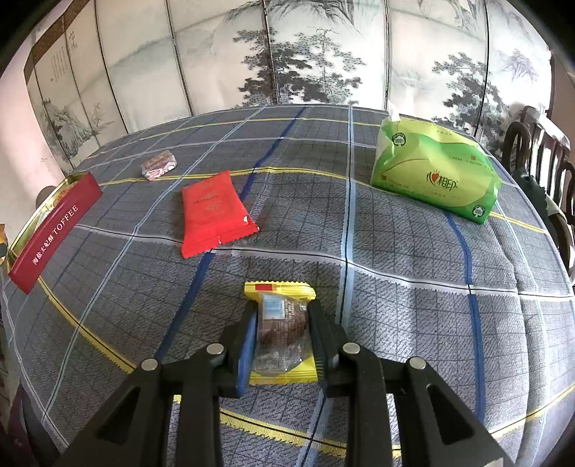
Prompt: Work out which of the point at [317, 232] and the point at [167, 356] is closer to the camera. Tell me briefly.
Response: Closer: the point at [167, 356]

Prompt: What's the range from the camera to the point at [314, 273]? Tell me briefly.
Response: Approximately 5.8 inches.

Prompt: So is the point at [350, 165] further from the camera than 7 inches, would you say? Answer yes or no.
Response: Yes

Prompt: how far the point at [167, 356] from the point at [350, 165]
Tell me briefly.
Response: Somewhere around 10.1 inches.

Prompt: Which is farther from the spot the photo was taken from, the point at [316, 385] or the point at [151, 125]? Tell me briefly.
Response: The point at [151, 125], I'd say.

